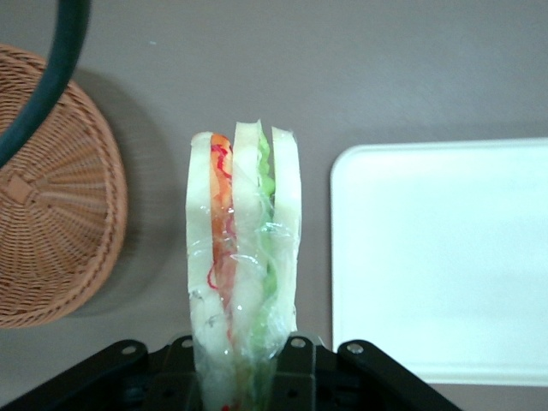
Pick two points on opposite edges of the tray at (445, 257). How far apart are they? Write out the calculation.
Actual size ≈ 27.2 cm
Opposite edges: (439, 143), (439, 383)
Apparent size = 383 - 143 = 240 px
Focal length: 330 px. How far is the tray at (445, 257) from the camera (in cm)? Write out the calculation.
Distance from the camera = focal length × actual size / apparent size = 330 × 27.2 / 240 = 37.4 cm
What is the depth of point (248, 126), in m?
0.156
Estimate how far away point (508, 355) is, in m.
0.370
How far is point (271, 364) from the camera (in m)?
0.111
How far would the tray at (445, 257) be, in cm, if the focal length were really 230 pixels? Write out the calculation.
Distance from the camera = focal length × actual size / apparent size = 230 × 27.2 / 240 = 26.1 cm
